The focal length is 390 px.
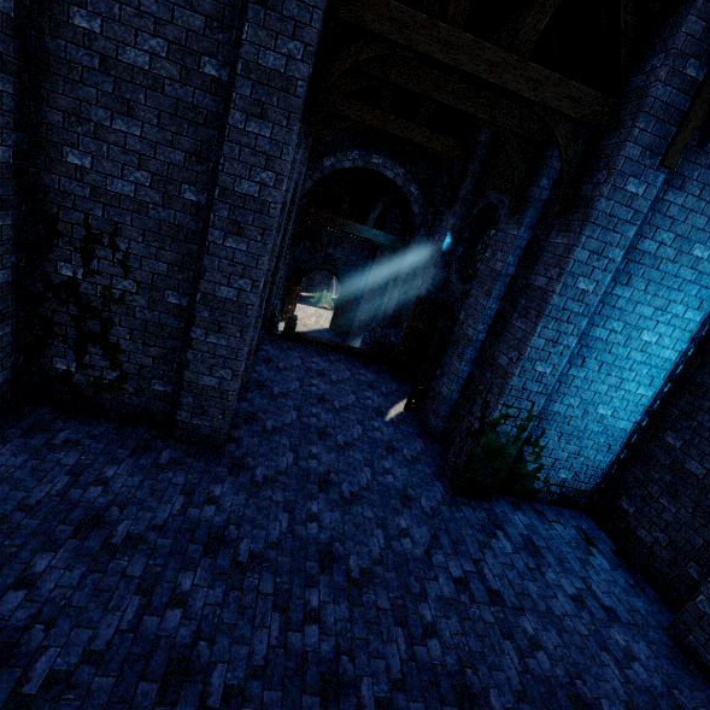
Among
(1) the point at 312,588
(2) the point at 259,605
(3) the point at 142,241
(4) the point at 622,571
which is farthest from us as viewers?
(4) the point at 622,571

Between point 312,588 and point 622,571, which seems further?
point 622,571

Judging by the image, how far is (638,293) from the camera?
21.7 feet

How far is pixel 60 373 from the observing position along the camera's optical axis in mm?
6137

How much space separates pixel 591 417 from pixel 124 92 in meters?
9.15

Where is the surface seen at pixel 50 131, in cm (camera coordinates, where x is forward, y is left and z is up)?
(493, 396, 289)

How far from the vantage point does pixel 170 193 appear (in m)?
5.33

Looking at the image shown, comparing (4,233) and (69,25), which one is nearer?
(69,25)

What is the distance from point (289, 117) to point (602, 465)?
27.9ft

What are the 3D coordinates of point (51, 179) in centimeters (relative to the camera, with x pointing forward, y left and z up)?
(512, 409, 237)

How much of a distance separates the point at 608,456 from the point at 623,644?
3390mm

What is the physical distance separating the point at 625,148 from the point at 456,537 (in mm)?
6388

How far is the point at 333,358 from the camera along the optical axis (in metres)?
12.2

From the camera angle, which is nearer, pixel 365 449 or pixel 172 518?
pixel 172 518

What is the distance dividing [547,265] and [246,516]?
6154 mm

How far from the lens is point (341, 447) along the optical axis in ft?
25.7

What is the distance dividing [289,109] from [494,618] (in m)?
7.21

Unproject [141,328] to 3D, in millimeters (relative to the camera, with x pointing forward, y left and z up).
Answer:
(5996, 3347, 415)

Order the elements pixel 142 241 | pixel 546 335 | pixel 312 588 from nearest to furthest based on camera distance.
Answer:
pixel 312 588
pixel 142 241
pixel 546 335

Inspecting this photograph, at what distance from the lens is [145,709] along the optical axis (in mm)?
3315

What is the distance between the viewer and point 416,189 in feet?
44.7

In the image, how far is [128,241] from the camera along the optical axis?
551cm

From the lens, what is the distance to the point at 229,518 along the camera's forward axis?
5.39 metres
